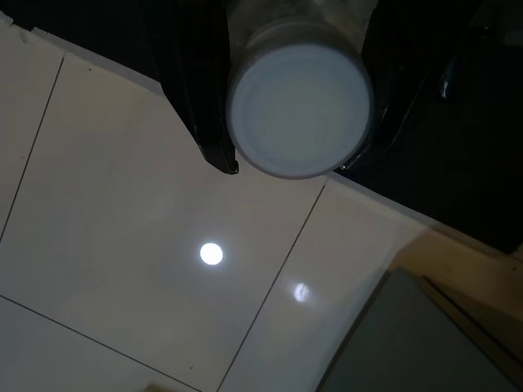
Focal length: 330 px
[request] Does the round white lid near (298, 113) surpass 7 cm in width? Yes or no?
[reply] No
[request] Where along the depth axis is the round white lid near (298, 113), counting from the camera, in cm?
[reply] 7.2 cm
